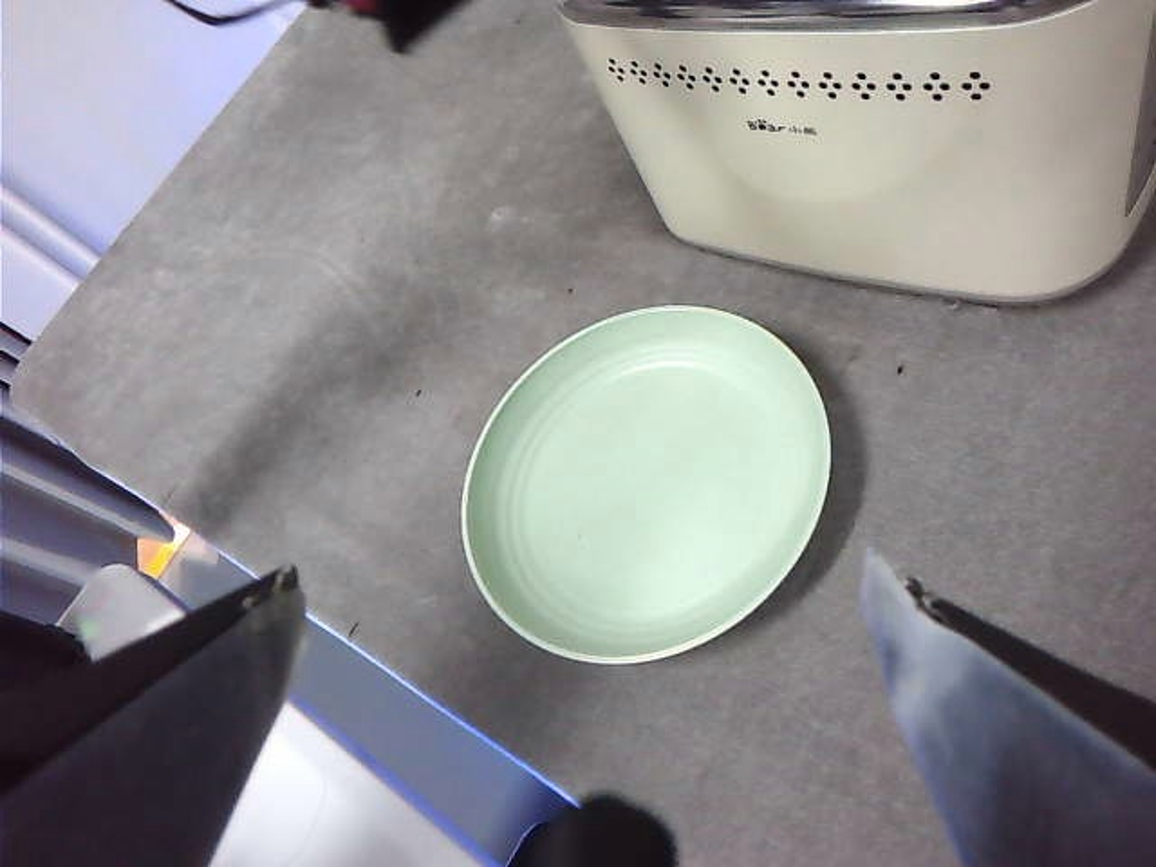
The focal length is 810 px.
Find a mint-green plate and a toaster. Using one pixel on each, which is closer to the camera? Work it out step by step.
Mint-green plate: at (651, 479), depth ≈ 42.9 cm
Toaster: at (867, 161), depth ≈ 34.0 cm
Depths: 34.0 < 42.9
Answer: toaster
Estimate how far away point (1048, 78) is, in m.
0.275
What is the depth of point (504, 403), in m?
0.467
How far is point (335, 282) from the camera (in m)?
0.638
